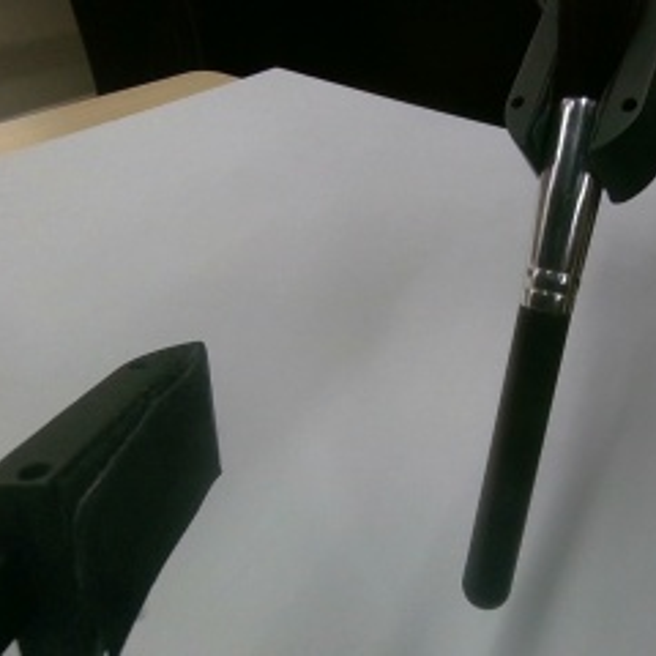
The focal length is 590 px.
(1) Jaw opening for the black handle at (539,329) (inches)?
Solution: Approximately 0.4 inches.
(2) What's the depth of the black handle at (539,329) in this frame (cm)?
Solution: Around 12.7 centimeters.
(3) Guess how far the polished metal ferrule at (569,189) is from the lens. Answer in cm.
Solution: The camera is 12.4 centimeters from the polished metal ferrule at (569,189).
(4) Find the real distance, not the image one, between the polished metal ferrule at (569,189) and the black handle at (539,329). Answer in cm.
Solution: I get 3.0 centimeters.
